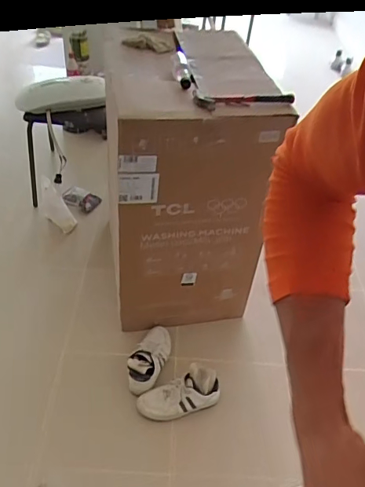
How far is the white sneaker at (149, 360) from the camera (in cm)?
172.2
